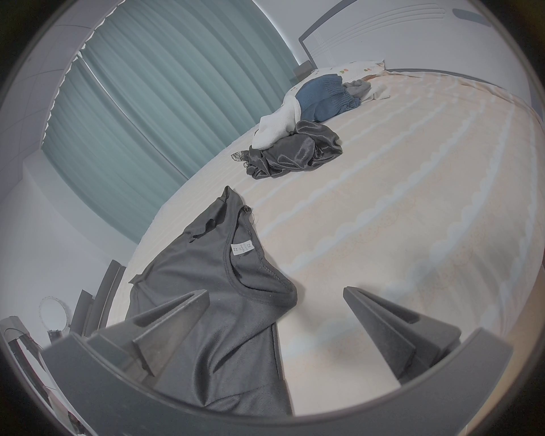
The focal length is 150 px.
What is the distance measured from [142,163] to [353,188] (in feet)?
6.743

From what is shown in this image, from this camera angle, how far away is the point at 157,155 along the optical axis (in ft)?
4.275

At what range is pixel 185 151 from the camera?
137.2cm

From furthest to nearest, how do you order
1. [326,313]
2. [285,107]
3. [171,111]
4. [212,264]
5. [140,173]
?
[140,173], [171,111], [285,107], [212,264], [326,313]

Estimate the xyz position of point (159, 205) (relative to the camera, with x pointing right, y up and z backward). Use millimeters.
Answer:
(-1513, 169, -1680)

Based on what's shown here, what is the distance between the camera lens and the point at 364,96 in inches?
12.22

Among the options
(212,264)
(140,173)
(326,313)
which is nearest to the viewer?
(326,313)

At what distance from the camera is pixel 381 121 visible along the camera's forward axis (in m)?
0.227

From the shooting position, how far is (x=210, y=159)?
1490 mm

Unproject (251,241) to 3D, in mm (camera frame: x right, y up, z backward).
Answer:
(-31, -35, -218)

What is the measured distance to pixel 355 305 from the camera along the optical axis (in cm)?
7.3

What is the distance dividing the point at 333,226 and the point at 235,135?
1579 millimetres

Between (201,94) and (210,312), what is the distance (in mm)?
1697

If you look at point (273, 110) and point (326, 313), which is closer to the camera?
point (326, 313)

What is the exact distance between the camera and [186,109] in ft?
3.658

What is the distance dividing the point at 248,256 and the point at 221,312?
82mm

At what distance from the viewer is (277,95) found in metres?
1.248

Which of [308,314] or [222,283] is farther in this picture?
[222,283]

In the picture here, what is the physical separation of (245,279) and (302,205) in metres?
0.127

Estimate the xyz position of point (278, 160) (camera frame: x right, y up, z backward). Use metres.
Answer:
(0.013, 0.116, -0.285)

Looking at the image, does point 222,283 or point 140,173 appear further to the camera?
point 140,173

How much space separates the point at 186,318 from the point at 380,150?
0.292m

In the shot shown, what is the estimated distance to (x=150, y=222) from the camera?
179.8 cm
